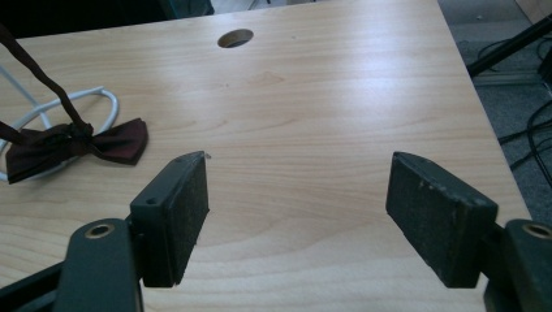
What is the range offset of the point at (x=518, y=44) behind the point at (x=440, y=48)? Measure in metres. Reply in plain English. I'd say 0.736 meters.
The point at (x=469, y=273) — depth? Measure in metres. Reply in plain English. About 0.070 meters from the camera.
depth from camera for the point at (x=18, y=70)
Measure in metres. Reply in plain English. Estimated at 0.446 meters.
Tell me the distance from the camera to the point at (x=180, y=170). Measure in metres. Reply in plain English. Approximately 0.086 meters.
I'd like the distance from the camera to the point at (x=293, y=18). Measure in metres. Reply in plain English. Roughly 0.381 meters.
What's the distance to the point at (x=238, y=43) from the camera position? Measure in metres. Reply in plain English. It's roughly 0.391 meters from the lens.
